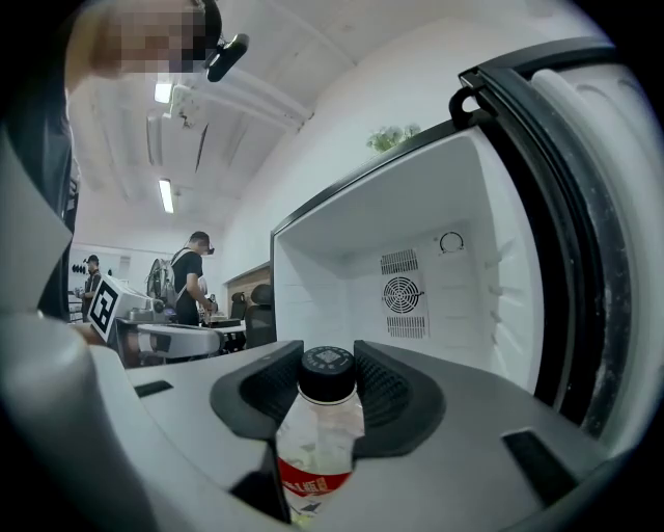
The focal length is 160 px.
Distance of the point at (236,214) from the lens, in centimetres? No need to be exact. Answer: About 285 centimetres.
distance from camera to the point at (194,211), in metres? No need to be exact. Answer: About 2.83 metres from the camera.
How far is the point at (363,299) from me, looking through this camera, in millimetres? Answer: Approximately 410 millimetres.
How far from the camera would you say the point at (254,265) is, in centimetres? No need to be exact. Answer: 181 centimetres, roughly.
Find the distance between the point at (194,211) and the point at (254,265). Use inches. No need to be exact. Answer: Around 108 inches.
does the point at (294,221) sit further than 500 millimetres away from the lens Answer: No.
